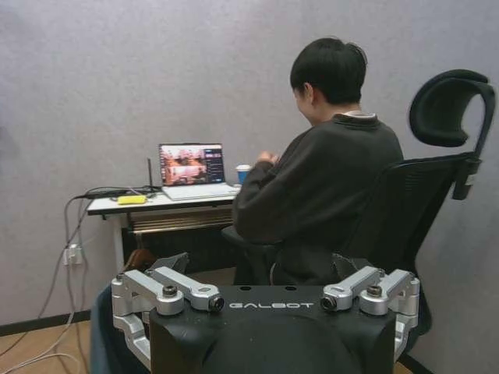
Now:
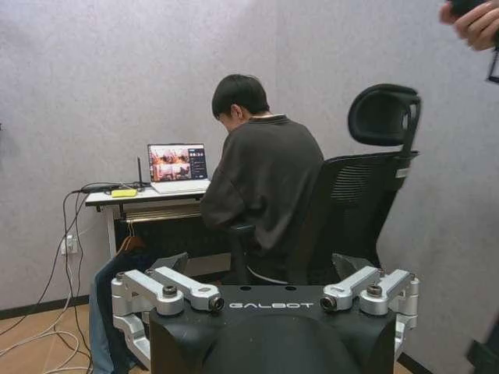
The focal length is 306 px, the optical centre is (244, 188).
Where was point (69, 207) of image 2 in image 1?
[72, 214]
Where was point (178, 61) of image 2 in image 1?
[193, 52]
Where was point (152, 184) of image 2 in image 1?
[164, 188]
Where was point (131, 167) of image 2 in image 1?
[140, 169]
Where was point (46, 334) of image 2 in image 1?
[46, 356]
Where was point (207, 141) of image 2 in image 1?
[224, 141]
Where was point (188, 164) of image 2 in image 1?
[204, 167]
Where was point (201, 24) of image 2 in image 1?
[219, 10]
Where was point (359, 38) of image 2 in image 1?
[407, 18]
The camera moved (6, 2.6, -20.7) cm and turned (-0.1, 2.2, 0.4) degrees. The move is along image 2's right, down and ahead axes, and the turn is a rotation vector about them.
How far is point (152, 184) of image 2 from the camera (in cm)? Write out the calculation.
In image 1: (164, 188)
Lens distortion: small
Without the rotation = (164, 188) rotated by (0.1, -2.2, -0.4) degrees = (151, 188)
Parallax in y = 188 − 184 = 4 px, too small to triangulate
Depth by eye ≈ 172.7 cm
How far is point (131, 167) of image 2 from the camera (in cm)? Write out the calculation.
In image 1: (140, 169)
Lens distortion: small
Without the rotation = (140, 169) rotated by (0.1, -2.2, -0.4) degrees = (127, 169)
Parallax in x = 127 − 131 = -4 px, too small to triangulate
Depth by eye ≈ 192.5 cm
